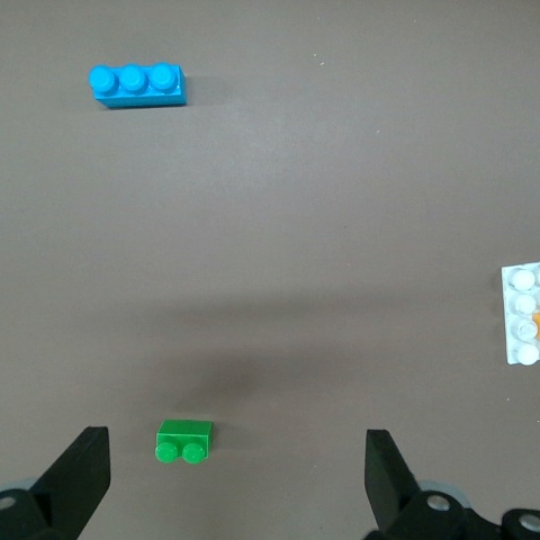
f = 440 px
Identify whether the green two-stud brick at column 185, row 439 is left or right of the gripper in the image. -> left
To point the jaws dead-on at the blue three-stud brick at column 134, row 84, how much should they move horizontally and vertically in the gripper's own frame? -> left 12.8 centimeters, up 23.4 centimeters
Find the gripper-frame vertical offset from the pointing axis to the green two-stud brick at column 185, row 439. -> down 16.5 centimeters
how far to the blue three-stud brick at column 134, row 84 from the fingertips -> 40.7 centimeters
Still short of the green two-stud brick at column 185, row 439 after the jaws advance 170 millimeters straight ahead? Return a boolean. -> true
